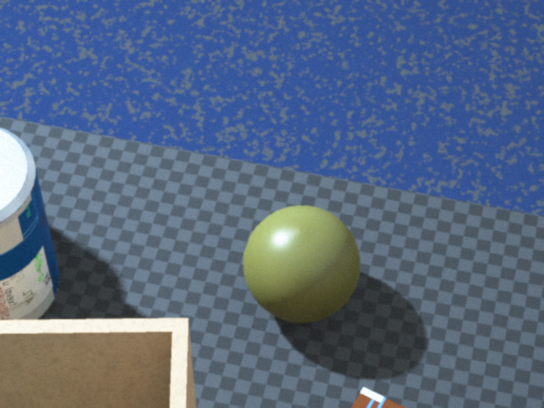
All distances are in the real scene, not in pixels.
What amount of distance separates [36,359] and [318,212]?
21.4cm

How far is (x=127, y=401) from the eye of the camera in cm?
65.4

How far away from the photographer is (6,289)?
2.502 ft

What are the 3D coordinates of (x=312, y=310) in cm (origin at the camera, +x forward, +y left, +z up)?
(76.9, -2.2, -5.9)

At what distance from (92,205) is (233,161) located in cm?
9.3

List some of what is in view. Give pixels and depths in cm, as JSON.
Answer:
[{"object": "ball", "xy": [302, 263], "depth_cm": 75.7}]

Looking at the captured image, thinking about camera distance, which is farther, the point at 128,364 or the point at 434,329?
the point at 434,329

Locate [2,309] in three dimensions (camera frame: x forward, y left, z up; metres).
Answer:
(0.776, 0.150, -0.059)

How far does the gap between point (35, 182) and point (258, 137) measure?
1.172 metres

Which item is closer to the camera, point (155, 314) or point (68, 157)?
point (155, 314)

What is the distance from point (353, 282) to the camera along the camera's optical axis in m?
0.776

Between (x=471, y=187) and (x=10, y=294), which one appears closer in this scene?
(x=10, y=294)

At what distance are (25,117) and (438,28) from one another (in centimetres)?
60.8

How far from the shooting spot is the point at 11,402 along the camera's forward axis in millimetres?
653

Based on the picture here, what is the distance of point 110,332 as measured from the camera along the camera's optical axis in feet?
1.982

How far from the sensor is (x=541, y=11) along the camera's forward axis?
204.4 cm

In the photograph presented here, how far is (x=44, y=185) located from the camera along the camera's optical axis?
0.866 m

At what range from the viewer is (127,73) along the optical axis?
6.466 feet
